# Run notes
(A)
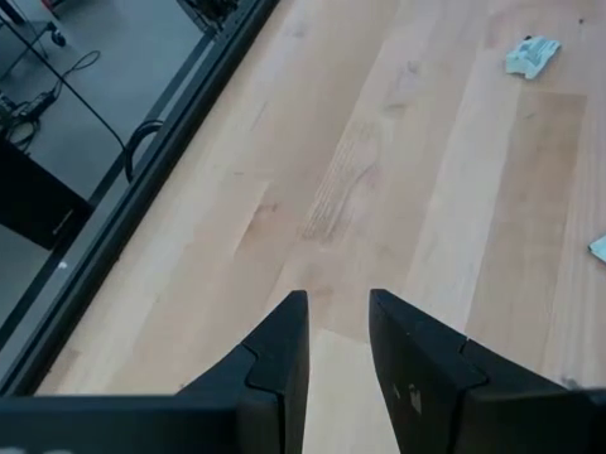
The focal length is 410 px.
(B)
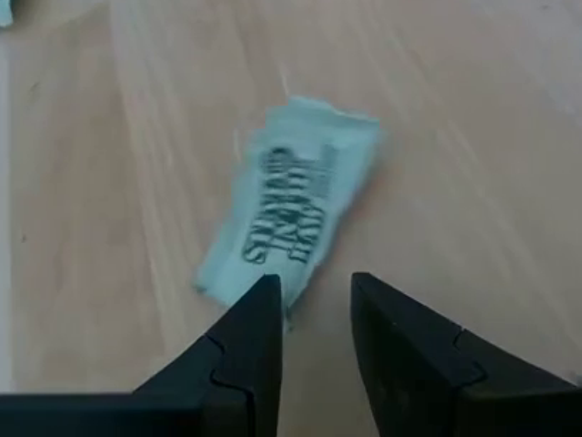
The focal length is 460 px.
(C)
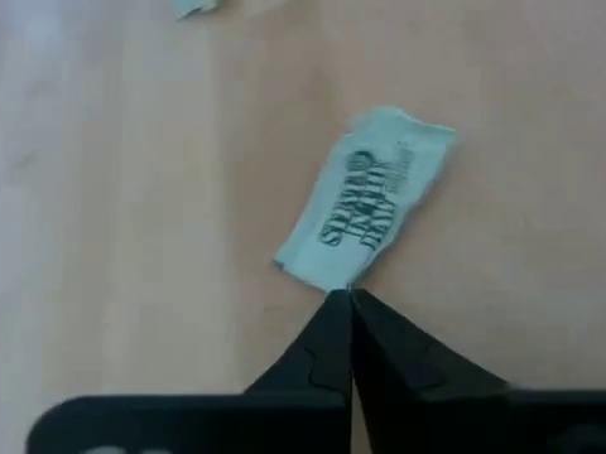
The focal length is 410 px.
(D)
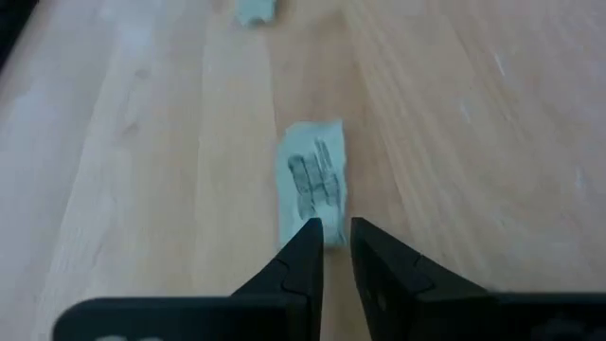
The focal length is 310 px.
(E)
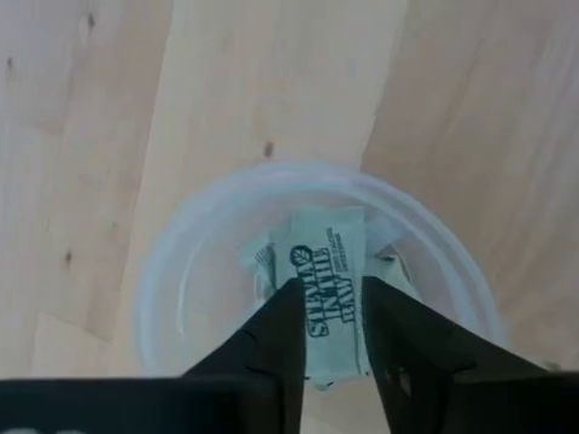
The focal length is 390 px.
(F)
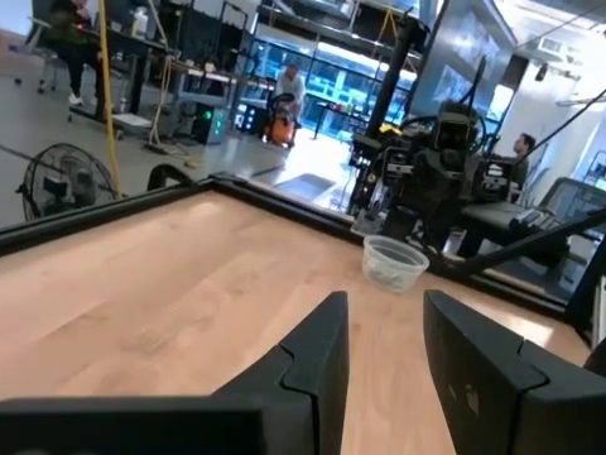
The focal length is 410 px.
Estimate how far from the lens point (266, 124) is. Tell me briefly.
About 549.2 centimetres from the camera.
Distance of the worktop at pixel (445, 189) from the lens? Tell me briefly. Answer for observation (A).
Around 32.7 centimetres.
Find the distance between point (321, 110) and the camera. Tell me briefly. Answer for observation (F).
Somewhere near 532.4 centimetres.
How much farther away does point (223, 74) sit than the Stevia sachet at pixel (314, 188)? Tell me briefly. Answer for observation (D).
by 6.3 centimetres
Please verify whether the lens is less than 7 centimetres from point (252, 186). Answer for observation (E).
no
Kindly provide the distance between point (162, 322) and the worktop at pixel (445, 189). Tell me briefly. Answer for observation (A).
Straight line: 25.3 centimetres.
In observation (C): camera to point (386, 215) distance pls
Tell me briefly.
Roughly 11.6 centimetres.
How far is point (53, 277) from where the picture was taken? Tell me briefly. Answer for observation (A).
Close to 157.4 centimetres.
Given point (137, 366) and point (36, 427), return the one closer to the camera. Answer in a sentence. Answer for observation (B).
Point (36, 427) is closest.
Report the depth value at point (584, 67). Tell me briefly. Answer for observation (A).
Estimated at 35.4 centimetres.
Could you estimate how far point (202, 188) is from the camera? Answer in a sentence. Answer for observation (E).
It's about 17.0 centimetres away.
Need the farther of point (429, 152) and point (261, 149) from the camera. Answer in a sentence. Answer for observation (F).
Point (261, 149) is farther.
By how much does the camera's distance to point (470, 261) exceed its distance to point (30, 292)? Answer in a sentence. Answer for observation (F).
It's 36.6 centimetres deeper.
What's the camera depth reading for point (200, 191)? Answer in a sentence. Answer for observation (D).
I'd say 15.6 centimetres.
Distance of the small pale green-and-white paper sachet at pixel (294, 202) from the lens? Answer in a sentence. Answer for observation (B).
It's 11.8 centimetres away.
